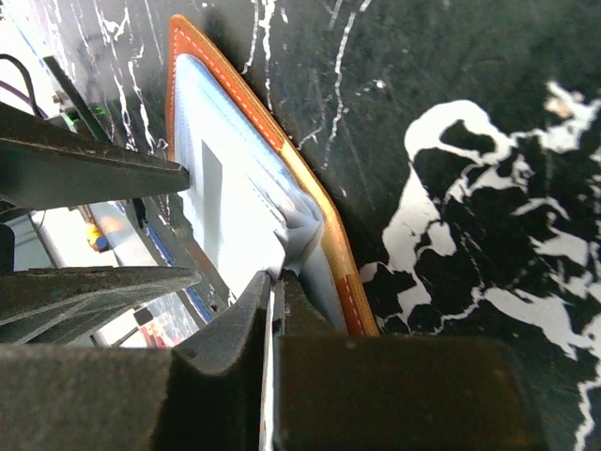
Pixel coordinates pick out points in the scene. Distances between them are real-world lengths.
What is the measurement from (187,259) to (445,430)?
0.289 meters

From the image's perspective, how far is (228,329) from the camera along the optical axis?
87mm

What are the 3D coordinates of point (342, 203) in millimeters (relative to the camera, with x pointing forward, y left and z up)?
(115, -12, 6)

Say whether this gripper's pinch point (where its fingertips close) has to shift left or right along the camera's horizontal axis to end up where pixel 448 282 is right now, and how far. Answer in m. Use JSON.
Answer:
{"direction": "right", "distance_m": 0.044}

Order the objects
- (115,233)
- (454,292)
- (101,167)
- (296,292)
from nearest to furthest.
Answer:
(454,292) → (296,292) → (101,167) → (115,233)

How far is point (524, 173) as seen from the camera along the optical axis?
0.227 ft

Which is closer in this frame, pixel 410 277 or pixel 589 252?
pixel 589 252

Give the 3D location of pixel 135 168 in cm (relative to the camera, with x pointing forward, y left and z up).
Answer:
(15.2, 6.2, 2.1)

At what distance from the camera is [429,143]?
8.2 cm

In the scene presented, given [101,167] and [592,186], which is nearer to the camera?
[592,186]

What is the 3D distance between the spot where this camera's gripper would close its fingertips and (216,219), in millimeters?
38

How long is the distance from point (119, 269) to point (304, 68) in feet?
0.295

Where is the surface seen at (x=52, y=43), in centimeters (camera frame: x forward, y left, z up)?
(35.9, 22.2, 16.2)

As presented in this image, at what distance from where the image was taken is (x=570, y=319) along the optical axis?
0.074m

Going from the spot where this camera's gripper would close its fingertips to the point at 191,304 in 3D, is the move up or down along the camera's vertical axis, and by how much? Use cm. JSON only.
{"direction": "down", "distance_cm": 5.2}

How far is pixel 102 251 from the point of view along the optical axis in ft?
2.630

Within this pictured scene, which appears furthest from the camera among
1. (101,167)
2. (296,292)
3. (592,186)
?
(101,167)

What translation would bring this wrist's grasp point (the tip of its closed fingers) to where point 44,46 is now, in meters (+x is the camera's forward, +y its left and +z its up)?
(0.245, 0.242, 0.195)

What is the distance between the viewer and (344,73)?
9.3 centimetres

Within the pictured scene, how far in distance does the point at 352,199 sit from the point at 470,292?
3.8 cm

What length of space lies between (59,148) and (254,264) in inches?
3.08

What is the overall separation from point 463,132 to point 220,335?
62 millimetres

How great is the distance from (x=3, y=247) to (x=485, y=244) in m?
0.174

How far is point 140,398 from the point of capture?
0.101 feet

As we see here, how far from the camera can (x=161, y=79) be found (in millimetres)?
184

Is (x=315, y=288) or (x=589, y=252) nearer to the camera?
(x=589, y=252)

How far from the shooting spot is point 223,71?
0.130 m
